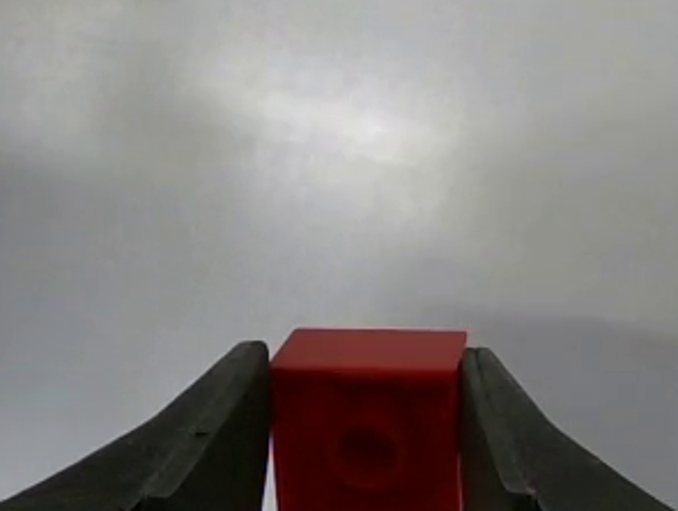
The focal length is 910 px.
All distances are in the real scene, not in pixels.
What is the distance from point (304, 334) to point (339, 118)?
0.10 metres

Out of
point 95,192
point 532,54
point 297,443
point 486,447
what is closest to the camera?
point 486,447

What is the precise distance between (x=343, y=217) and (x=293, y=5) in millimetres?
56

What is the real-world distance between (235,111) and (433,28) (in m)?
0.06

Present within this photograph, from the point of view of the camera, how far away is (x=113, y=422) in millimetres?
253

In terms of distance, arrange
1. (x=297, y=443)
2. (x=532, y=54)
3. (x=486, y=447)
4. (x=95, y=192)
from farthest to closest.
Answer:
(x=95, y=192) → (x=532, y=54) → (x=297, y=443) → (x=486, y=447)

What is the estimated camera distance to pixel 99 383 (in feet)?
0.83

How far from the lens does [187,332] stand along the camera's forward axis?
0.811 feet

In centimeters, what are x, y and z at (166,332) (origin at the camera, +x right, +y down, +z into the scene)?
(-4.6, 2.1, 24.8)

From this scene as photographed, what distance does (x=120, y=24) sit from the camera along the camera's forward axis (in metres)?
0.24

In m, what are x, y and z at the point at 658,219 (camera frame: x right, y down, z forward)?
(0.080, -0.009, 0.222)

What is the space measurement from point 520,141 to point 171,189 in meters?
0.09

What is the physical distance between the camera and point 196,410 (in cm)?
11.2

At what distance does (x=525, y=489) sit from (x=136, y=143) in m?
0.18

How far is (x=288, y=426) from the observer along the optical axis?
0.467 ft

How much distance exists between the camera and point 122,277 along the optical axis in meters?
0.25

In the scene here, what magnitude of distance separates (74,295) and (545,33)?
144 mm

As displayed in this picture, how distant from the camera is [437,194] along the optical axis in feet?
0.76

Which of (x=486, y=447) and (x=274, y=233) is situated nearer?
(x=486, y=447)

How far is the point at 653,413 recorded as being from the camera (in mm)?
226

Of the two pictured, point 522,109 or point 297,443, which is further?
point 522,109

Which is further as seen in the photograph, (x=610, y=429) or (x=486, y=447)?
(x=610, y=429)

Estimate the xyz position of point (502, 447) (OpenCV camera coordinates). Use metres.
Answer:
(0.018, 0.021, 0.098)
